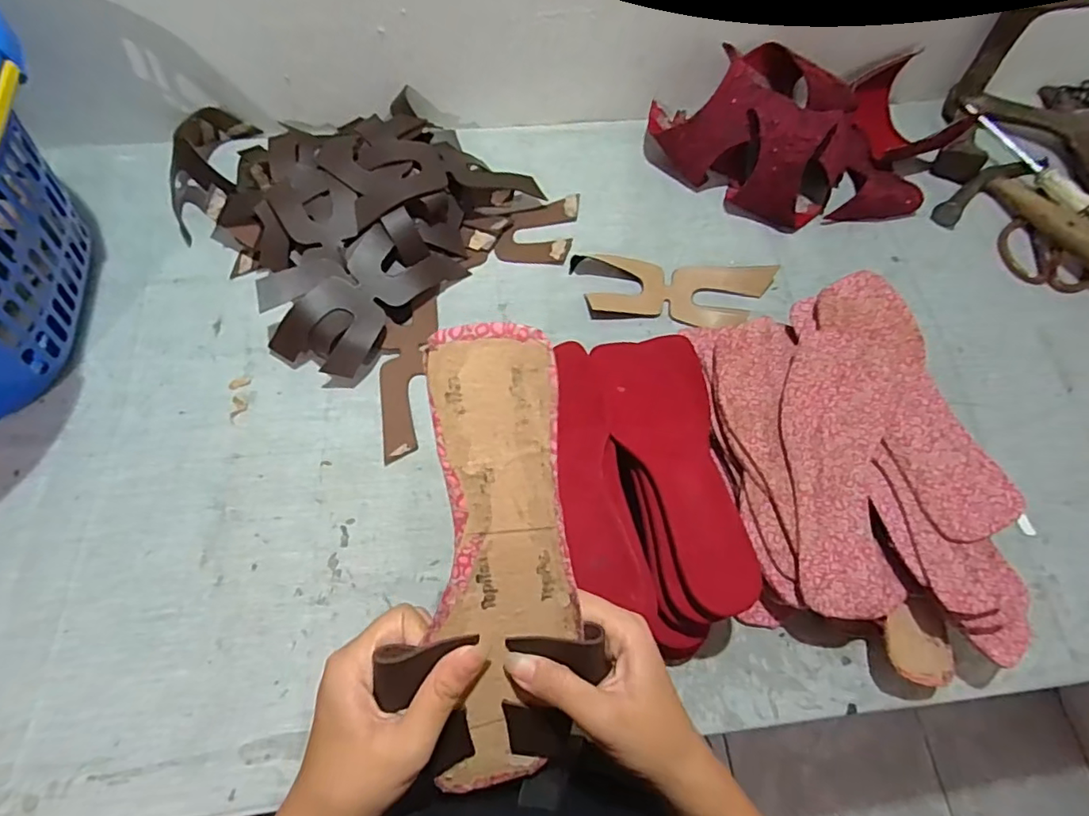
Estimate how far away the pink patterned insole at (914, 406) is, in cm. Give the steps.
Opposite edges: (824, 289), (976, 541)
True span: about 25.0 cm
Apparent span = sqrt((976 - 824)^2 + (541 - 289)^2) = 294 px
Focal length: about 560 px
Distance = focal length * true span / apparent span = 560 * 25.0 / 294 = 47.6 cm
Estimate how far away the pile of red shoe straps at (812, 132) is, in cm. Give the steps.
Opposite edges: (650, 104), (971, 128)
True span: about 37.3 cm
Apparent span = sqrt((971 - 650)^2 + (128 - 104)^2) = 322 px
Distance = focal length * true span / apparent span = 560 * 37.3 / 322 = 64.9 cm
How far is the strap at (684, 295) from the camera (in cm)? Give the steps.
Opposite edges: (570, 269), (772, 284)
True span: about 21.7 cm
Apparent span = sqrt((772 - 570)^2 + (284 - 269)^2) = 203 px
Distance = focal length * true span / apparent span = 560 * 21.7 / 203 = 59.9 cm
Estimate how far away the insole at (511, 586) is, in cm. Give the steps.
Opposite edges: (499, 322), (505, 782)
True span: about 22.2 cm
Apparent span = sqrt((505 - 499)^2 + (782 - 322)^2) = 460 px
Distance = focal length * true span / apparent span = 560 * 22.2 / 460 = 27.0 cm
